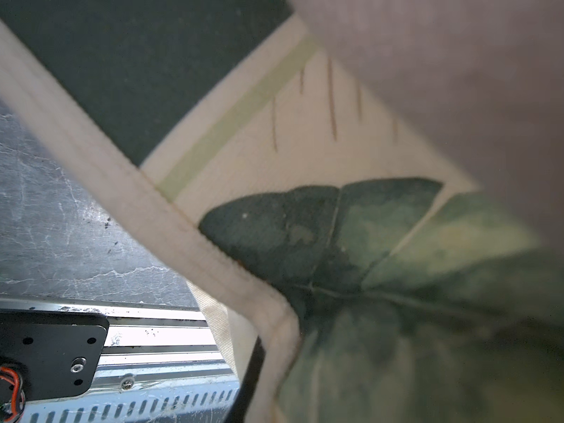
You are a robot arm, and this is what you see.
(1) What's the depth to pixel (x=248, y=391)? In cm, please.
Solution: 6.8 cm
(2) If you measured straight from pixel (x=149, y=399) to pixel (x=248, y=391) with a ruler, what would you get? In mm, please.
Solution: 267 mm
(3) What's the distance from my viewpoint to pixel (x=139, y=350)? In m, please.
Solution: 0.232 m
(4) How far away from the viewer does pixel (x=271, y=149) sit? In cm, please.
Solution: 6.2 cm
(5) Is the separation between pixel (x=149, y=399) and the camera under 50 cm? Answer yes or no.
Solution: Yes
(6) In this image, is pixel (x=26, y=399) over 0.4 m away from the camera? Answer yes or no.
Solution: No
